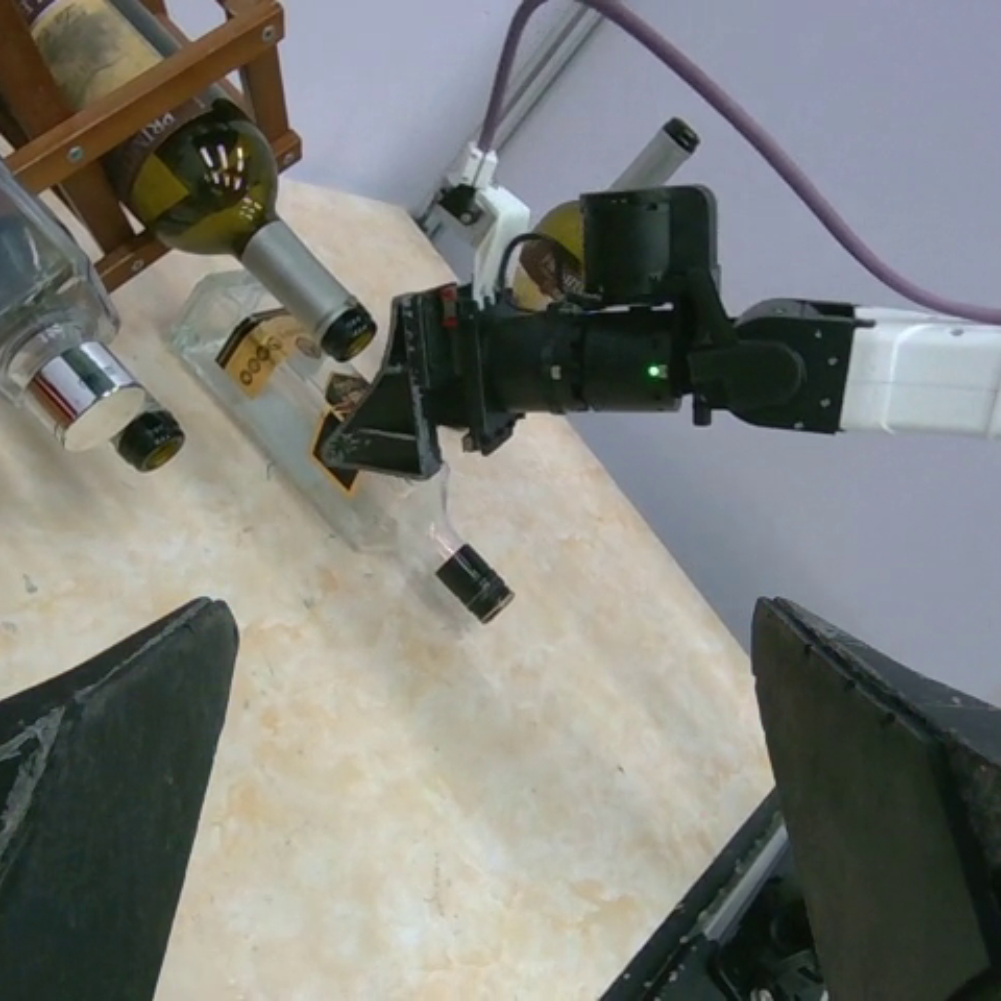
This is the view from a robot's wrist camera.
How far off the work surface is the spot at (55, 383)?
Approx. 14.7 cm
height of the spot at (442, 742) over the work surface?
Approx. 0.0 cm
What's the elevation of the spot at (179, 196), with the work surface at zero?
Approx. 15.0 cm
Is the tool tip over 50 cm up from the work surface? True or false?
False
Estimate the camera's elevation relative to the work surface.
Approx. 36.1 cm
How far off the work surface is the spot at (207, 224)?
Approx. 14.7 cm
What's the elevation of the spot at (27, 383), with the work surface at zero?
Approx. 14.0 cm
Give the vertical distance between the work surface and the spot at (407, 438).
Approx. 10.3 cm
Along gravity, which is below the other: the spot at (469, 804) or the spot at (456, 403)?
The spot at (469, 804)
